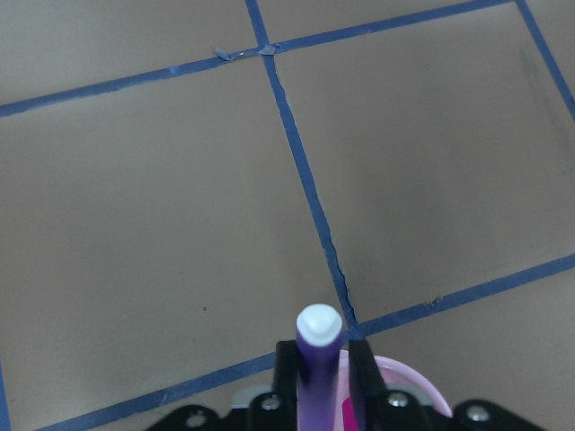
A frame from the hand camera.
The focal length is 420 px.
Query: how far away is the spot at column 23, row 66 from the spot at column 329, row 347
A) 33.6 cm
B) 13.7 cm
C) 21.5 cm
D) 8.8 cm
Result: A) 33.6 cm
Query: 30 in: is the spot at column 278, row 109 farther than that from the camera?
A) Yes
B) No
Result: B) No
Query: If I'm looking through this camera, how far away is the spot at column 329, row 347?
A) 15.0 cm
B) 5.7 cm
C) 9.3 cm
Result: A) 15.0 cm
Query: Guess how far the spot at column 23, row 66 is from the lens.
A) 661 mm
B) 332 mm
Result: B) 332 mm
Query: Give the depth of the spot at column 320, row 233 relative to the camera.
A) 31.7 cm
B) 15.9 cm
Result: A) 31.7 cm
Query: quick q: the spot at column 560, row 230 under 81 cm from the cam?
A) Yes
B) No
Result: A) Yes
